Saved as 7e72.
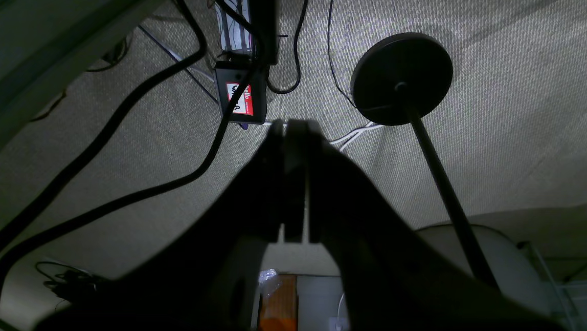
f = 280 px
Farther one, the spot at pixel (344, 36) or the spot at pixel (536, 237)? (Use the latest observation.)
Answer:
The spot at pixel (536, 237).
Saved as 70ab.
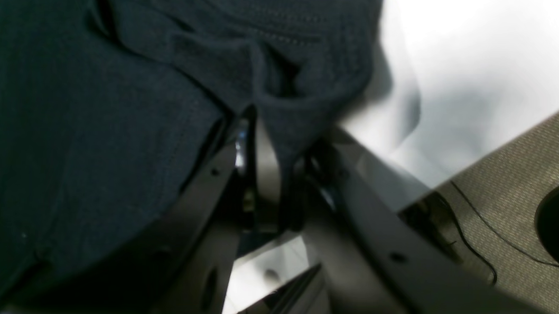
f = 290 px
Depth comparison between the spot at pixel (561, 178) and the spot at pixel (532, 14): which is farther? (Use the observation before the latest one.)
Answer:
The spot at pixel (561, 178).
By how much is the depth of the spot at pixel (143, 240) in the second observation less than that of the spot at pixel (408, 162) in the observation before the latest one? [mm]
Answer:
709 millimetres.
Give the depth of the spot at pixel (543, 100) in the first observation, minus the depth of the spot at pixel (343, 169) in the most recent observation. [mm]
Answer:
526 millimetres.
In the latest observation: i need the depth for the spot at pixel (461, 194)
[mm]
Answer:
681 millimetres.
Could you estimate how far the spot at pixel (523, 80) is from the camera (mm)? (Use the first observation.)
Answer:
578 millimetres.
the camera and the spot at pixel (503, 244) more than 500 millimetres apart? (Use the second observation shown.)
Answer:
Yes.
